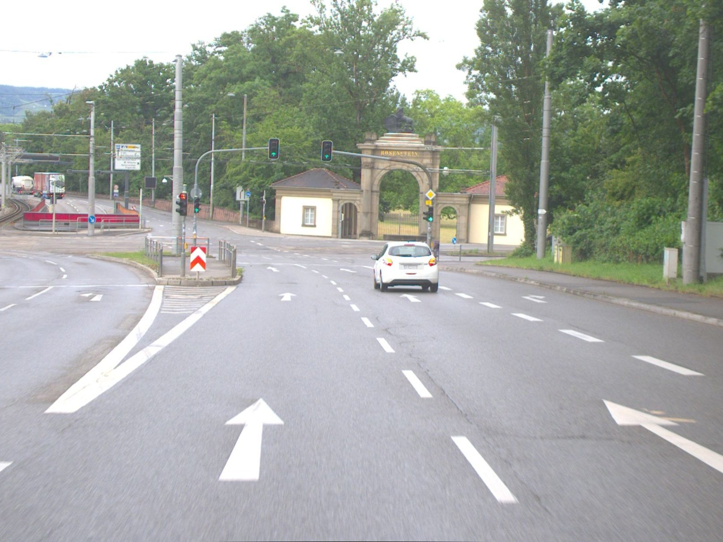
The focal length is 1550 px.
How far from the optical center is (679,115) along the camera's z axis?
6060cm

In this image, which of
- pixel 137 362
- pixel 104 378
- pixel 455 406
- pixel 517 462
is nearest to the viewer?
pixel 517 462

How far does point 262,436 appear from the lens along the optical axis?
11.5 metres

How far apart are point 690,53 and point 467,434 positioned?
40701mm

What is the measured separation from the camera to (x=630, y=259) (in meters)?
52.2

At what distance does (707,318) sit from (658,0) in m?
31.4

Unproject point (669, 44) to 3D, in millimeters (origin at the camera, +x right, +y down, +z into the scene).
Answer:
(11952, -8736, 60322)

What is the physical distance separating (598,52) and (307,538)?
5924cm

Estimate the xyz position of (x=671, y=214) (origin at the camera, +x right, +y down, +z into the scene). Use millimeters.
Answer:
(10918, -1964, 54754)

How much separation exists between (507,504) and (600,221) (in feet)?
198

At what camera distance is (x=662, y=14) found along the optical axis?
2034 inches

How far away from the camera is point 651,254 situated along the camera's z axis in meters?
52.9

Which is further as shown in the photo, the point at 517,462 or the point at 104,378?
the point at 104,378

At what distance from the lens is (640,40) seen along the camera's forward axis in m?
54.5

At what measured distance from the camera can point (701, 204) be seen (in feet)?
171

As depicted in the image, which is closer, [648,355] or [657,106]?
[648,355]

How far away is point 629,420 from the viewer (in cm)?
1273

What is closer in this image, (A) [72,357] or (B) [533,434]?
(B) [533,434]

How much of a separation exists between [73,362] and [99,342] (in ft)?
11.1

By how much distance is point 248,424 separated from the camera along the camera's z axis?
12189 mm

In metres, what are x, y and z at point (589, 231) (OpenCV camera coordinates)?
(9.98, -1.74, 67.95)

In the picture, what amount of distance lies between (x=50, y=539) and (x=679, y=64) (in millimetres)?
54633

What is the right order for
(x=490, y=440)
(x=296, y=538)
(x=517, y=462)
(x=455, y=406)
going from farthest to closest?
(x=455, y=406)
(x=490, y=440)
(x=517, y=462)
(x=296, y=538)
